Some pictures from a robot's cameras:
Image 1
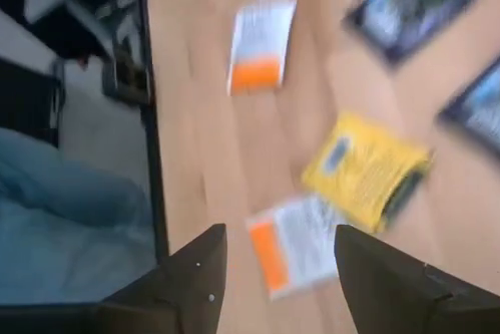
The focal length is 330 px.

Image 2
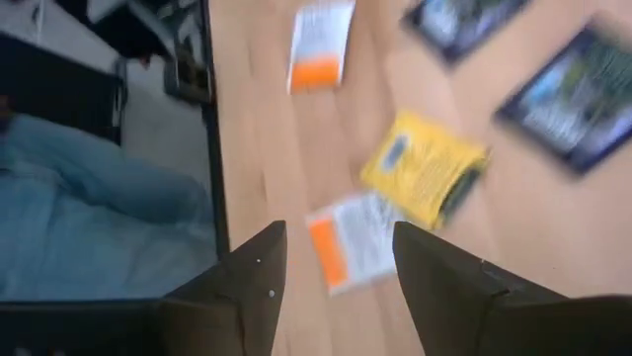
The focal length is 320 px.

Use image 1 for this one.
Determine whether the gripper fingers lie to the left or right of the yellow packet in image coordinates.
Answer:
Left.
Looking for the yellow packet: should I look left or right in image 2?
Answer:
Right.
